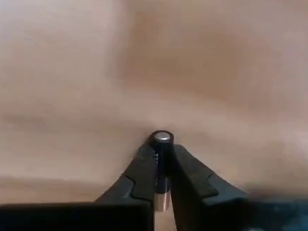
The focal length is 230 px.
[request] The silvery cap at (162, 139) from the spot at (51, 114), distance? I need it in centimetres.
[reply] approx 5.0 centimetres
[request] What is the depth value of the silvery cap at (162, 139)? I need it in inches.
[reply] 4.1 inches from the camera.
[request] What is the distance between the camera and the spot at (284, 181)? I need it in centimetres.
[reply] Roughly 14.3 centimetres.
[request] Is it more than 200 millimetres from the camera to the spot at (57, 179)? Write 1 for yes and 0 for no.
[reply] 0
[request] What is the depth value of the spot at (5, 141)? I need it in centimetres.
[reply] About 9.9 centimetres.
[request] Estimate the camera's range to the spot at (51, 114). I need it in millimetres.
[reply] Estimated at 96 millimetres.
